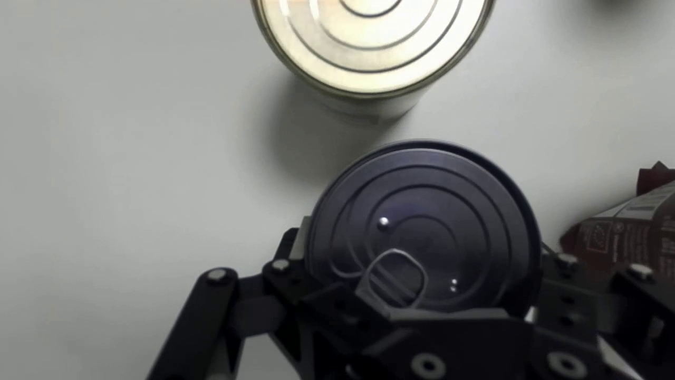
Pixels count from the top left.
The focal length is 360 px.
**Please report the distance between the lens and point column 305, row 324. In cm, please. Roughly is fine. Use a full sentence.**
Measured from the camera, point column 305, row 324 is 9 cm away.

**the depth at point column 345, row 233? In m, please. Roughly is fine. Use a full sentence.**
The distance from the camera to point column 345, row 233 is 0.14 m.

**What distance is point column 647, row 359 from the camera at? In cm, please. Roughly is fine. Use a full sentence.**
The z-distance from the camera to point column 647, row 359 is 11 cm.

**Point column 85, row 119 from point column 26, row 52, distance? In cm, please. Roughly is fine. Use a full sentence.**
The straight-line distance between point column 85, row 119 and point column 26, row 52 is 6 cm.

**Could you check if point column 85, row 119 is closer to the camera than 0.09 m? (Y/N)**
N

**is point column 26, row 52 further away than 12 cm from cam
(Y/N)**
Y

